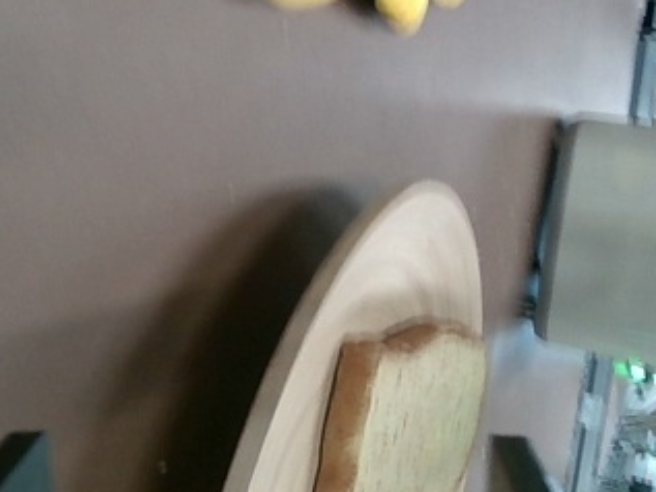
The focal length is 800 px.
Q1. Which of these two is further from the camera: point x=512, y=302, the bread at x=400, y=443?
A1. Point x=512, y=302

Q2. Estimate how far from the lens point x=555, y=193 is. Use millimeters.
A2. 854 millimeters

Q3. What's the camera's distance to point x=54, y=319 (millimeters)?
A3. 221 millimeters

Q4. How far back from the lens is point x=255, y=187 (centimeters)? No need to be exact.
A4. 30 centimeters

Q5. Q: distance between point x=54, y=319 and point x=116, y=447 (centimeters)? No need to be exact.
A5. 6 centimeters

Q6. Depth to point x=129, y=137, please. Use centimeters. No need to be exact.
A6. 23 centimeters

